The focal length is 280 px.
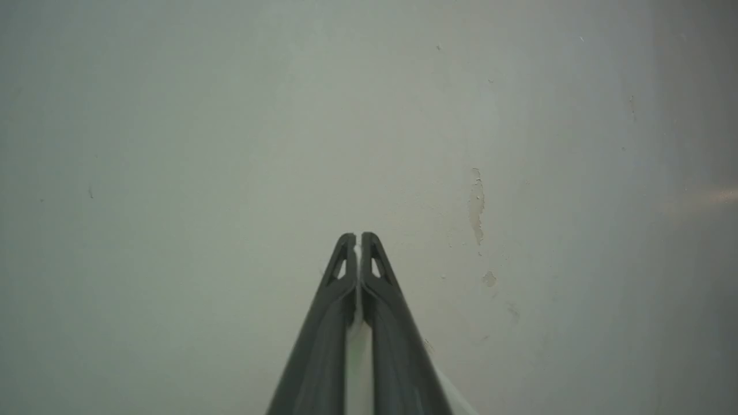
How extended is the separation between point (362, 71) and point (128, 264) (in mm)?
242

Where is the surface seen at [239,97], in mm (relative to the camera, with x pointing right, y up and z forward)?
(-106, 86, 237)

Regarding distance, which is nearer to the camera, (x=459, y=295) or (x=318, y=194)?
(x=318, y=194)

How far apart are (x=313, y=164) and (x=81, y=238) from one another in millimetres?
178

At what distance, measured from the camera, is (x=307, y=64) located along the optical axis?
0.775ft

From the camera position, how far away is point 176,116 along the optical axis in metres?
0.212

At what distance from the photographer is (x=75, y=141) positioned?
18.3 cm

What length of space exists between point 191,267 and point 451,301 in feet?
0.712

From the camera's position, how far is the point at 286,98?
24.2 cm

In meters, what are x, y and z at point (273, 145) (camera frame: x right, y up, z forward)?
(-0.074, 0.044, 0.227)

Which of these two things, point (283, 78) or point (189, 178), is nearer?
point (189, 178)

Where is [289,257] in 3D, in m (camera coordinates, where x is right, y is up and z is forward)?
(-0.057, -0.043, 0.212)

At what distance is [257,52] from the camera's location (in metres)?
0.237

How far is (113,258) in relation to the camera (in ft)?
0.680

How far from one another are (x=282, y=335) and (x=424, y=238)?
141 mm

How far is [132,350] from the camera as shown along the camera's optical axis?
201 mm

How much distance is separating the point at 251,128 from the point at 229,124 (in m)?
0.017

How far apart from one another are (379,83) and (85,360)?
316mm

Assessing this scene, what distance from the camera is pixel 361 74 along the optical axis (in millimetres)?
250

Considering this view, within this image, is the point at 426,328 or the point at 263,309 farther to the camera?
the point at 426,328

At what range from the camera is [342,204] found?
0.228 meters
